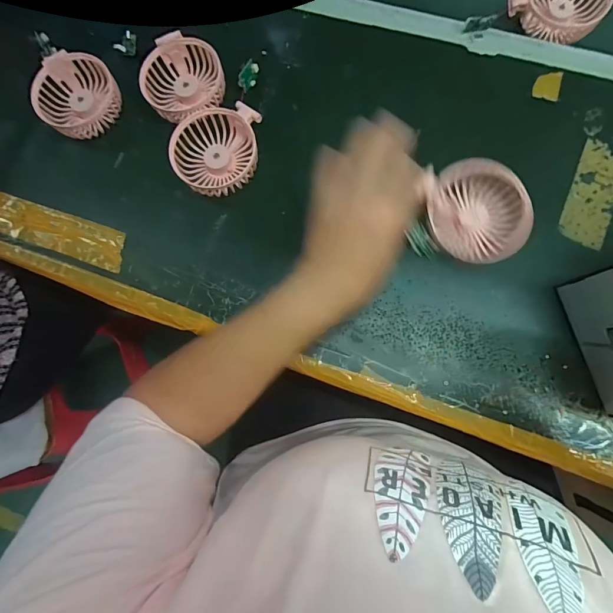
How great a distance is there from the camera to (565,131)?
376mm

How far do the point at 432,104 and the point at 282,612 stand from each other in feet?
1.57

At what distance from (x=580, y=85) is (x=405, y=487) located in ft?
1.44

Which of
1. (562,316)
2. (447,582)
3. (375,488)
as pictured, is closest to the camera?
(447,582)

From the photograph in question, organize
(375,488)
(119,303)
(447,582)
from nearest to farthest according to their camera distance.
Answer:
(447,582) → (375,488) → (119,303)

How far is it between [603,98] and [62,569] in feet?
1.91

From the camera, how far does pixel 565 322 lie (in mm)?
344

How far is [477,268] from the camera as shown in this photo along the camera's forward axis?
1.193ft

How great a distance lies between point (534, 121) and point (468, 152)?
69 millimetres

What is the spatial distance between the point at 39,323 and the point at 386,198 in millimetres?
566

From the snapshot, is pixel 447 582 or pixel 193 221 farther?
pixel 193 221

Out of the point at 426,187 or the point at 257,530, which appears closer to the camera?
the point at 257,530

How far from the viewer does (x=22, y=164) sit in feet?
1.41

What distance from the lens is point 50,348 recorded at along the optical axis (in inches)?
23.91

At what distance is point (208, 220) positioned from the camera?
393 millimetres

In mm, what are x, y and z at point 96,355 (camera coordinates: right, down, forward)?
(-510, 118, 876)

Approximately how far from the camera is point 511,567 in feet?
0.68

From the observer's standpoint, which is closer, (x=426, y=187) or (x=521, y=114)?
(x=426, y=187)

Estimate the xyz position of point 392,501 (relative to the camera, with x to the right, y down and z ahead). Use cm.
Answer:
(5.7, 12.8, 23.6)

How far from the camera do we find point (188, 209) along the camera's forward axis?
39.8 cm

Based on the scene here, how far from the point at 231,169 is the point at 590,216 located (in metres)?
0.37

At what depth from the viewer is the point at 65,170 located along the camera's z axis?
41.9 centimetres

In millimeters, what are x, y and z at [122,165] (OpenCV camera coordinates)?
(-211, -163, 414)
